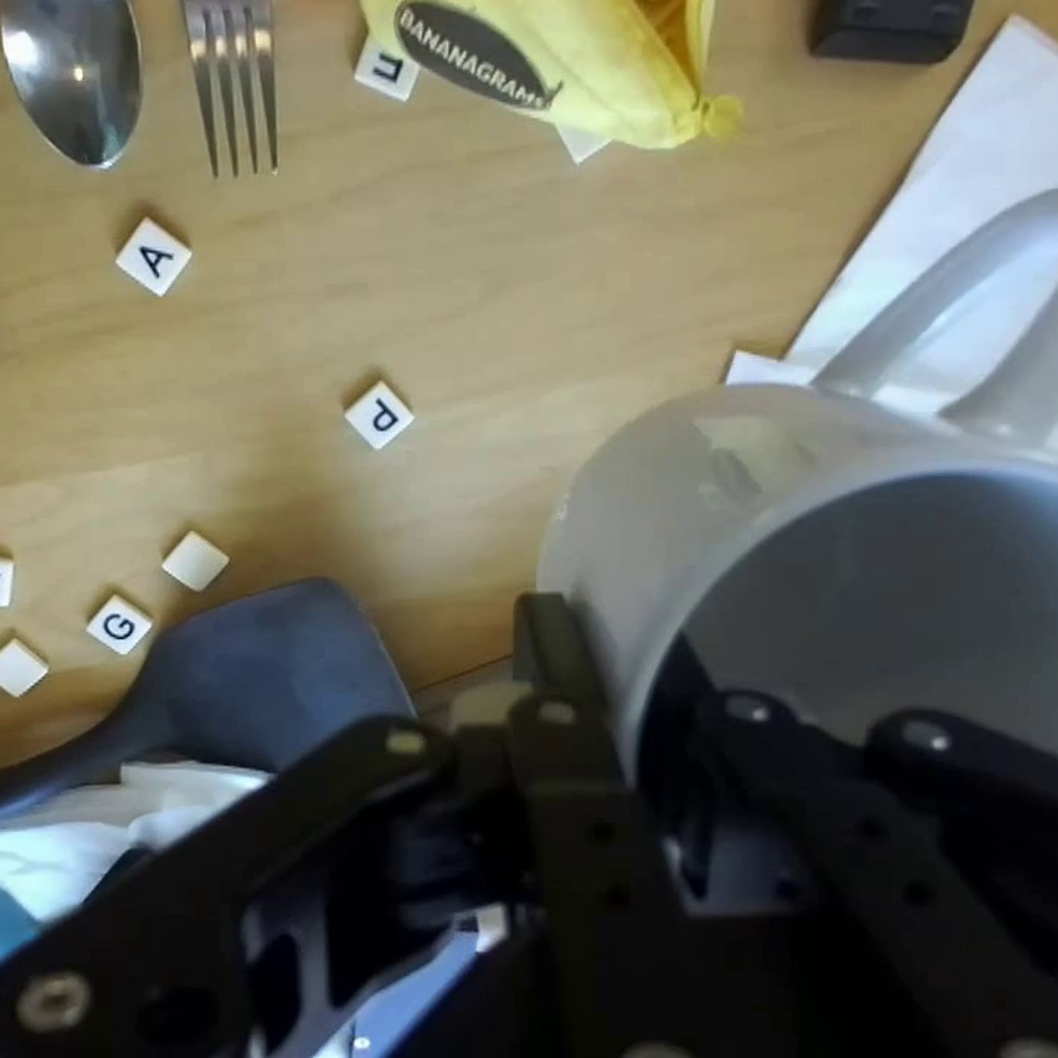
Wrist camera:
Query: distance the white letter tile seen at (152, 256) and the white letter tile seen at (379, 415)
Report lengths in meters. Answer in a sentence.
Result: The white letter tile seen at (379, 415) lies at a distance from the white letter tile seen at (152, 256) of about 0.095 metres.
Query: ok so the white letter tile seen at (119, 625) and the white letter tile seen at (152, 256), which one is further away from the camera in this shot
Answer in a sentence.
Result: In terms of distance to the camera, between the white letter tile seen at (119, 625) and the white letter tile seen at (152, 256) the larger belongs to the white letter tile seen at (119, 625).
